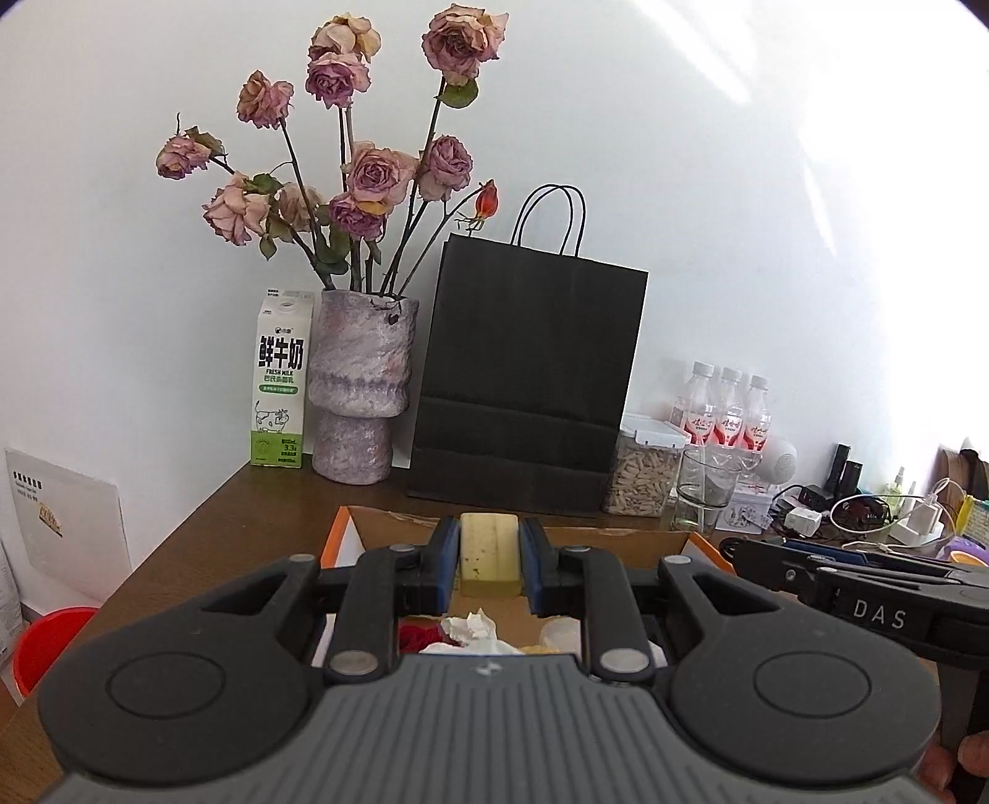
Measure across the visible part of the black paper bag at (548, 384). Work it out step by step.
Actual size ~ 24.9 cm
Edges: (425, 364), (626, 397)
Apparent size = sqrt((626 - 425)**2 + (397 - 364)**2) = 204 px
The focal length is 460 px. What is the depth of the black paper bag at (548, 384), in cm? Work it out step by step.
Distance from the camera = focal length * actual size / apparent size = 460 * 24.9 / 204 = 56.1 cm
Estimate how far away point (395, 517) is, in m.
0.37
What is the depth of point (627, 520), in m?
0.60
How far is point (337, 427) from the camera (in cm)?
55.5
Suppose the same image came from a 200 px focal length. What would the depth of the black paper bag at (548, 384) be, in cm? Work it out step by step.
Distance from the camera = focal length * actual size / apparent size = 200 * 24.9 / 204 = 24.4 cm
